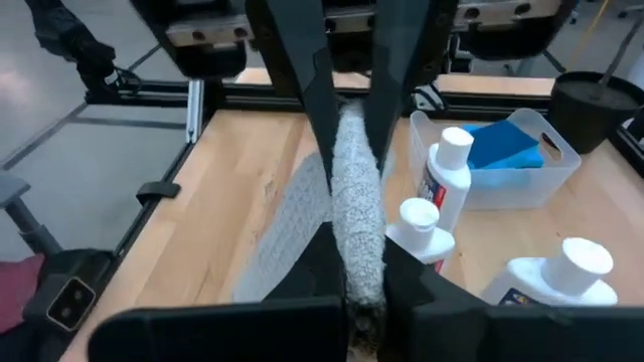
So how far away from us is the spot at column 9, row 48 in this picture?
93.4 inches
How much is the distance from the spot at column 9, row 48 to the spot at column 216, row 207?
121.9 inches
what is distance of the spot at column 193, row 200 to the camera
16.5 inches
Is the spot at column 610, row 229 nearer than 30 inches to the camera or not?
yes
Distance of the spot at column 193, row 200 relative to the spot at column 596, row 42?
128.1 inches
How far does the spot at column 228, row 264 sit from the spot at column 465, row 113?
17.1 inches
